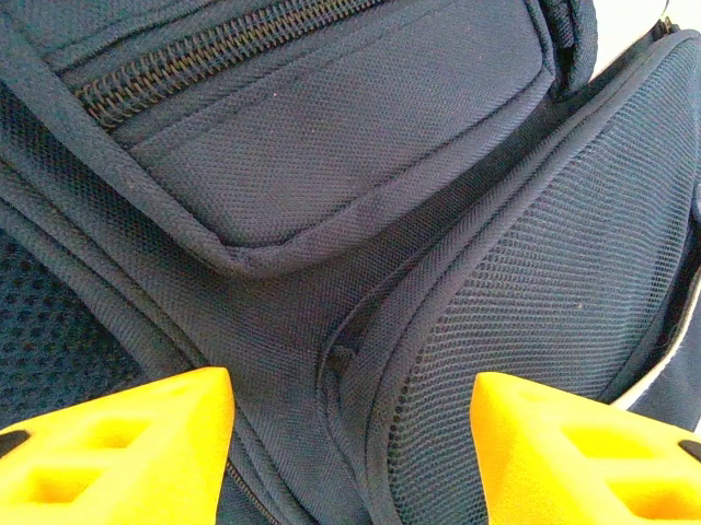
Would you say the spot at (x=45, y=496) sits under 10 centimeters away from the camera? Yes
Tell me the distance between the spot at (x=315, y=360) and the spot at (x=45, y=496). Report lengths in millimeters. approx 63 millimeters
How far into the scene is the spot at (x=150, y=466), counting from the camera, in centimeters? Around 6.0 centimeters.
